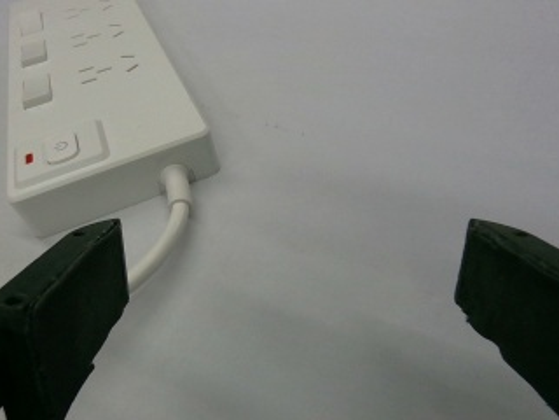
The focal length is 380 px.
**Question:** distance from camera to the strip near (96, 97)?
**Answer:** Looks like 18.1 cm.

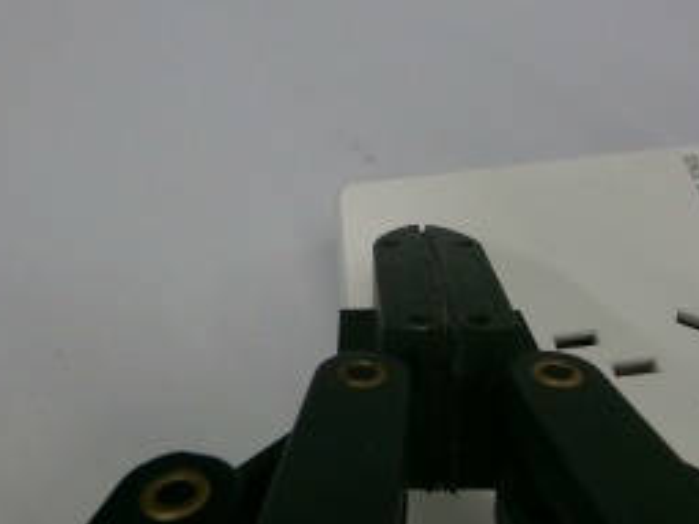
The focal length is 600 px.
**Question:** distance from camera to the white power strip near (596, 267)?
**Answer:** Looks like 11.5 cm.

